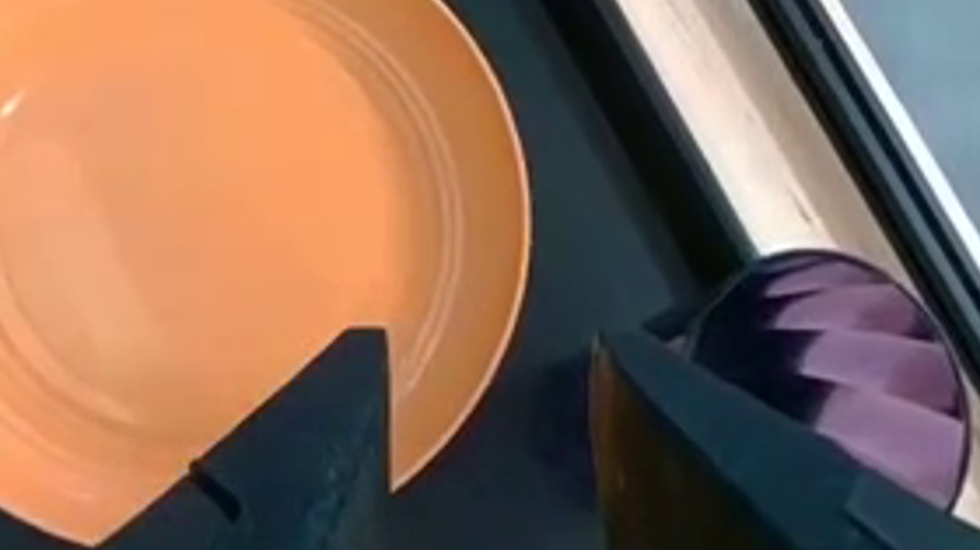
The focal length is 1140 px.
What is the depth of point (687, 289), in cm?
48.5
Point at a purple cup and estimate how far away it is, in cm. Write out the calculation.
Pixel: (838, 369)
Endpoints: (733, 281), (971, 428)
Size in pixels = √((971 − 733)² + (428 − 281)²) = 280 px
Actual size ≈ 8.0 cm
Depth = focal length × actual size ÷ size in pixels = 1140 × 8.0 ÷ 280 = 32.6 cm
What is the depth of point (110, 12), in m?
0.457
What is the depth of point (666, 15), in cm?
52.0
